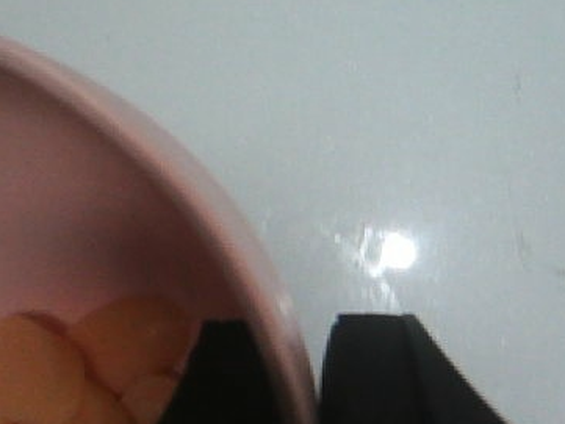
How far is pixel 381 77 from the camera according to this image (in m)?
0.415

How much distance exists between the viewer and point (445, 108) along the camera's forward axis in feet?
1.312

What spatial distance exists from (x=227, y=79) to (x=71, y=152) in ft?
0.957

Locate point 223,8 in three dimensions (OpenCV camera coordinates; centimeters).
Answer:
(-3.6, -12.1, 45.4)

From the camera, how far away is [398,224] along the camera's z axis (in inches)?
14.34

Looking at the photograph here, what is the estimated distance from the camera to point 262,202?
1.237ft

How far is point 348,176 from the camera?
15.02 inches

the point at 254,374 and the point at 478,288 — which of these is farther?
the point at 478,288

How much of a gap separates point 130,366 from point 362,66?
305 mm

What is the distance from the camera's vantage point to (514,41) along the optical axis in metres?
0.421

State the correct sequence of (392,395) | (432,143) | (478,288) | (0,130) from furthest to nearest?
(432,143) > (478,288) > (0,130) > (392,395)

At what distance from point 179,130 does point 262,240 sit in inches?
3.31

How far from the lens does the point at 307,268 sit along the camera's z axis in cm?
35.5

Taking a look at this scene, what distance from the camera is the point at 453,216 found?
0.364m

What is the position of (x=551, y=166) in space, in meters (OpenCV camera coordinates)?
(0.131, -0.022, 0.375)

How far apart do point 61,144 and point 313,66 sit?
30.0 centimetres

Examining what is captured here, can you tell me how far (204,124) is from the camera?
407 millimetres

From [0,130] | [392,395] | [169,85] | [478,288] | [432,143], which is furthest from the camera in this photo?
[169,85]

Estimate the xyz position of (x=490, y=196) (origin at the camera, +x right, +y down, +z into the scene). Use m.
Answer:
(0.100, -0.008, 0.369)

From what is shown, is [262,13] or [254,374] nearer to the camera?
[254,374]

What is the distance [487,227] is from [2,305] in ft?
0.836

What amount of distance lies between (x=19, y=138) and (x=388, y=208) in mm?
253

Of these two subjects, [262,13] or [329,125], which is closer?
[329,125]
